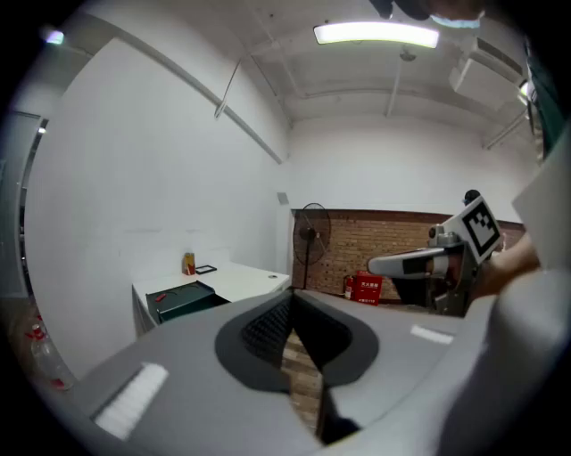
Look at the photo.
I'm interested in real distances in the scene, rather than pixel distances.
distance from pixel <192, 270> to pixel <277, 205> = 5 ft
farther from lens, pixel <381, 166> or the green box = pixel <381, 166>
